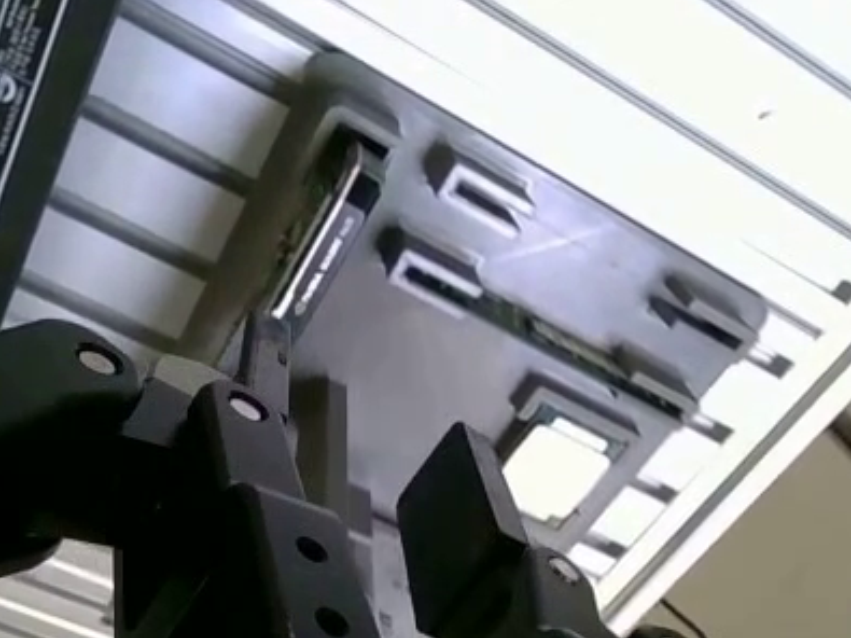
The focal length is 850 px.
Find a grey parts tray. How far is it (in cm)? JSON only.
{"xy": [490, 300], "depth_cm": 34.4}
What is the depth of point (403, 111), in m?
0.316
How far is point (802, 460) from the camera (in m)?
1.414
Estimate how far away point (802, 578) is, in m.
1.555
